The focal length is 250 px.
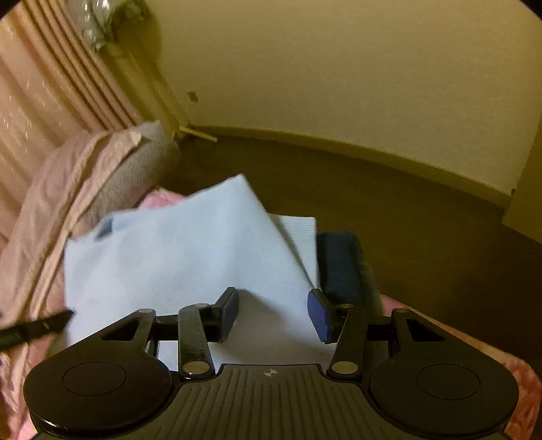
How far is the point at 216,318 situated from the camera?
0.094 metres

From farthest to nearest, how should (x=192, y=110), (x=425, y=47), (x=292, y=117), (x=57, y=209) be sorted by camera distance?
(x=192, y=110), (x=292, y=117), (x=425, y=47), (x=57, y=209)

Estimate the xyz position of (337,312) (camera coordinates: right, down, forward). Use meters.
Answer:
(0.028, 0.030, 0.096)

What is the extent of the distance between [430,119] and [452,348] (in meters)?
1.049

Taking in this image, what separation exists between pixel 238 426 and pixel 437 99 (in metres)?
1.060

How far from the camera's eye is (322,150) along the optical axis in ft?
4.085

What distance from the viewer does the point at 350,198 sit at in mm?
1031

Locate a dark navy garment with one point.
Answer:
(341,263)

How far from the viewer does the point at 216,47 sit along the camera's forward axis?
1.020 metres

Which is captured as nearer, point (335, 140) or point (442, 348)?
point (442, 348)

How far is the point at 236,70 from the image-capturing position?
110.9 cm

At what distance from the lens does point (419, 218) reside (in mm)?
877

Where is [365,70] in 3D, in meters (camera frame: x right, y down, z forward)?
(0.378, -0.641, 0.785)

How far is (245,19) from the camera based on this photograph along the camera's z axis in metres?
0.813

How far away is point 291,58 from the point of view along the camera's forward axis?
2.977 ft

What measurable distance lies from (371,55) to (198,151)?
4.108 ft

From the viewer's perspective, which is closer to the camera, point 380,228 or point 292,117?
point 380,228

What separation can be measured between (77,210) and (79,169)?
3.64 inches
